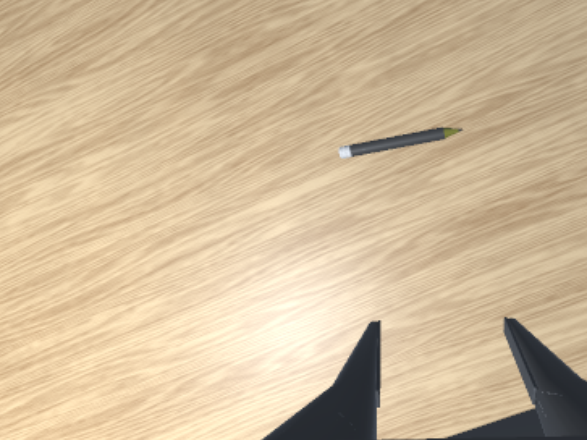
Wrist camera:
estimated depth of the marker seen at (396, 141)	41.2 cm
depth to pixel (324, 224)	45.1 cm
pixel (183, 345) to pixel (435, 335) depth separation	8.7 cm
